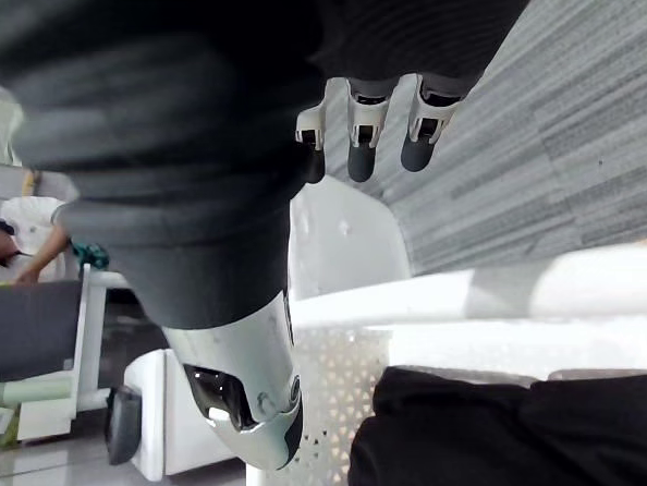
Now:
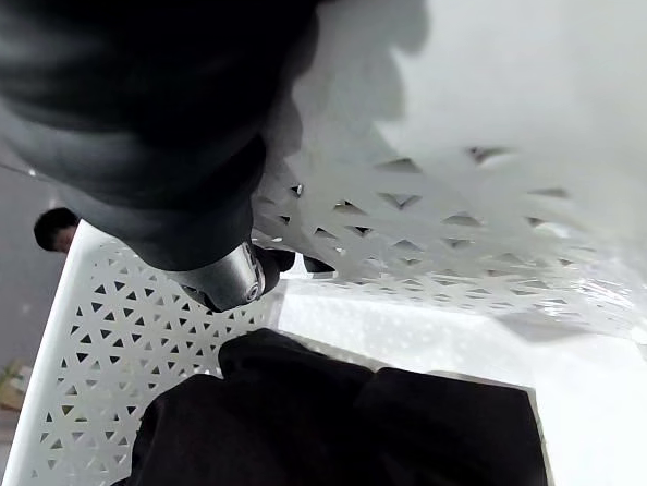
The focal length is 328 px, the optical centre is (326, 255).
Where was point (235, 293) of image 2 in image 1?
on the gripper
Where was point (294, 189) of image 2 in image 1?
moved
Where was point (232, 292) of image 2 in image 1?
on the gripper
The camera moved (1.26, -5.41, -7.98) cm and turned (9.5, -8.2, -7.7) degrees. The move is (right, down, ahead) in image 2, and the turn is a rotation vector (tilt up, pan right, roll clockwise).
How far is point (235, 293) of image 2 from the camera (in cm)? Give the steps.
Same point in image 1: it moves with the camera, so can't triangulate
Depth by eye ≈ 10.1 cm
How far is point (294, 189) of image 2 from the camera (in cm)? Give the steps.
Same point in image 1: it moved, so can't triangulate
Depth by eye ≈ 7.7 cm
